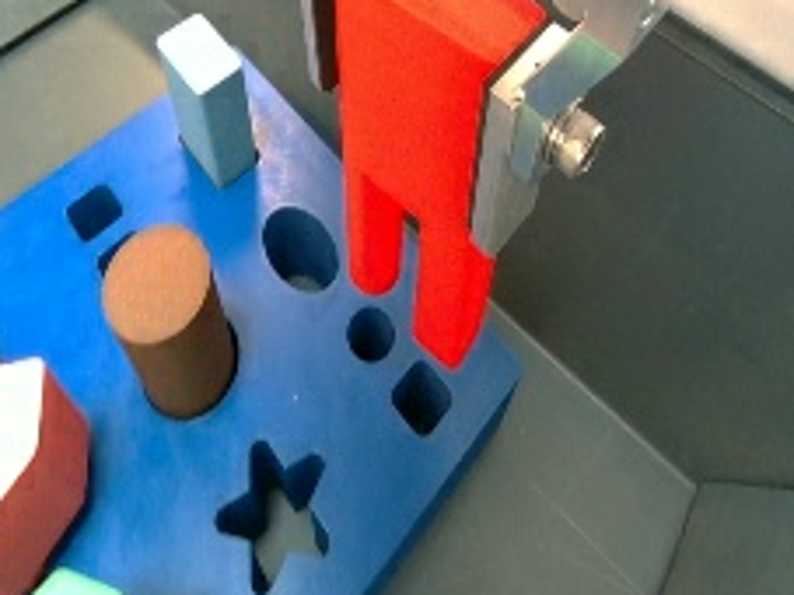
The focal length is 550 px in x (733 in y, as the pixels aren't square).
- farther object (the brown cylinder | the block @ (204, 75)): the block
- the brown cylinder width (real): 4 centimetres
